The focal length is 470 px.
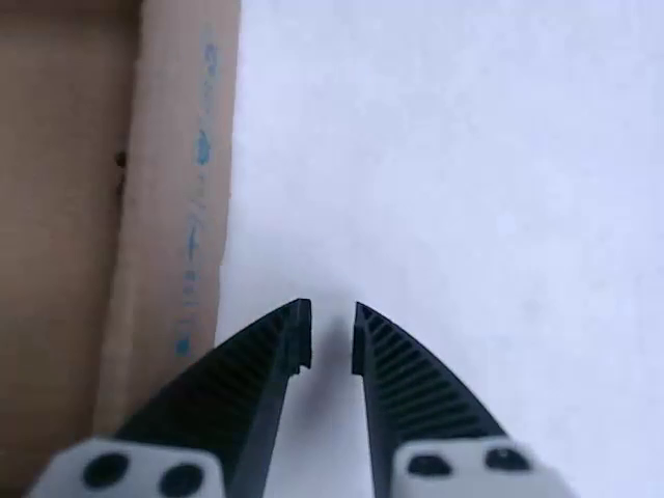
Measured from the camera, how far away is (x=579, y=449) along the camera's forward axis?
0.136 metres

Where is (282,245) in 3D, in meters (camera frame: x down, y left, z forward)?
(-0.001, 0.019, 0.146)

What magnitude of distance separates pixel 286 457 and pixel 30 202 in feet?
0.348

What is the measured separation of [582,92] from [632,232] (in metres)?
0.048

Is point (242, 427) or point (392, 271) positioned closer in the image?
point (242, 427)

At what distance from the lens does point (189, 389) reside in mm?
97

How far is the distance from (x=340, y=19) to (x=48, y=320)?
13.0 cm

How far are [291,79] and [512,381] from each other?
0.386 feet

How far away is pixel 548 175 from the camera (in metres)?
0.149

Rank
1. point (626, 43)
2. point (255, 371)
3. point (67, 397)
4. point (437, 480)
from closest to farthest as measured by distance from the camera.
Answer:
point (437, 480) < point (255, 371) < point (67, 397) < point (626, 43)

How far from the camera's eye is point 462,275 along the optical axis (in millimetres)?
145

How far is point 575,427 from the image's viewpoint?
0.137 metres

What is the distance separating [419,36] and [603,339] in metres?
0.112

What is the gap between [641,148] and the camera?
0.494ft

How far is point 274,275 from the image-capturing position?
0.145 metres

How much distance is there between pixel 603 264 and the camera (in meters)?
0.145

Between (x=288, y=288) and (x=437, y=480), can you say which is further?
(x=288, y=288)

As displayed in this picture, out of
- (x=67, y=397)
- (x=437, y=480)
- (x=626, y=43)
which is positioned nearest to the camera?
(x=437, y=480)

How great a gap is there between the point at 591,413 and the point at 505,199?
0.068 metres

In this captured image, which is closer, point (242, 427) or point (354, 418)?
point (242, 427)

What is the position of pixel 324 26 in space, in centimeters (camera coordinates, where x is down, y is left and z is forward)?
(-7.4, 0.6, 15.6)

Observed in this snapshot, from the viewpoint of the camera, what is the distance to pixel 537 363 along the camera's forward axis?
0.141 m

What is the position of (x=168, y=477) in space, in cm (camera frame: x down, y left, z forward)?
(3.6, 2.7, 7.3)
